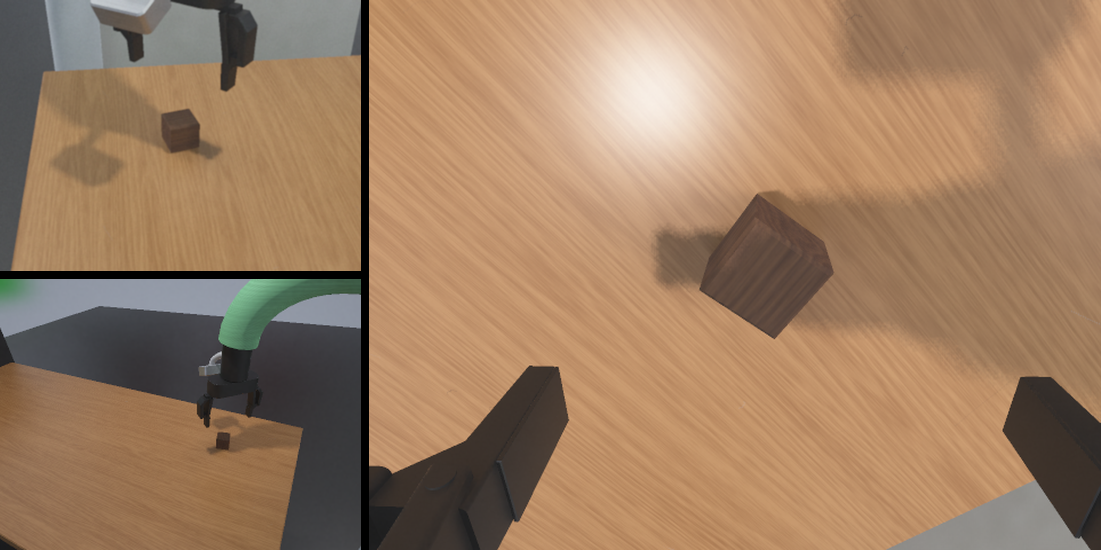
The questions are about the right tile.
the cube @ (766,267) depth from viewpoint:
14.9 centimetres.
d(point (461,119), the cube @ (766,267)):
12.4 centimetres.
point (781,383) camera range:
20.6 centimetres.
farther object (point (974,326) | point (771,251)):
Point (974,326).
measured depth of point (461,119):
16.7 centimetres.
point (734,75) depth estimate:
15.5 centimetres.
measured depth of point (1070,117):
15.4 centimetres.
